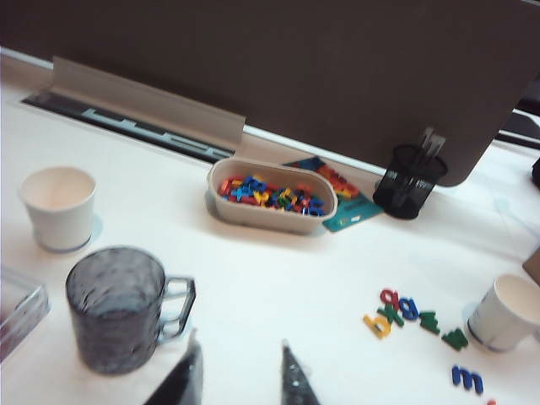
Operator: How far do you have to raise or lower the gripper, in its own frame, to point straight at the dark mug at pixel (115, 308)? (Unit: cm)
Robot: Go 21.6 cm down.
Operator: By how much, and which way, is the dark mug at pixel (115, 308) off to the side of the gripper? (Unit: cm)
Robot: Probably 15.8 cm left.
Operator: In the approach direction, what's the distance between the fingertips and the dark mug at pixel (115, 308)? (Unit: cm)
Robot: Still 21.2 cm.
